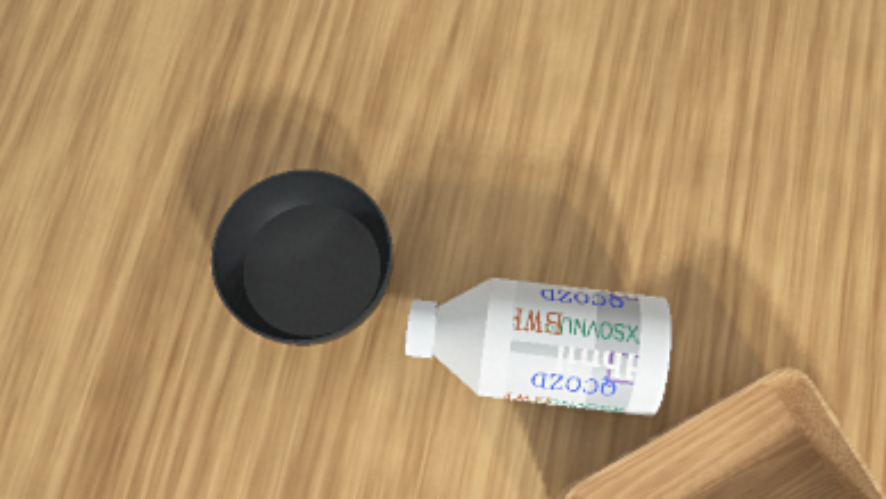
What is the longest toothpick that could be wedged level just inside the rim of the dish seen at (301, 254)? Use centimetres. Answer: approximately 9 cm
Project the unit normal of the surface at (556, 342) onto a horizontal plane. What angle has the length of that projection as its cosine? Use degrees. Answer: approximately 81°
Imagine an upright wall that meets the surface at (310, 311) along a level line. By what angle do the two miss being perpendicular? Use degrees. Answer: approximately 0°
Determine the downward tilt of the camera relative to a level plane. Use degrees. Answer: approximately 73°
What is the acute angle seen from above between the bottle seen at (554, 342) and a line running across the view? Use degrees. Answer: approximately 7°
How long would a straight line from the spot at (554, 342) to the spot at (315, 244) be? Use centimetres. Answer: approximately 16 cm
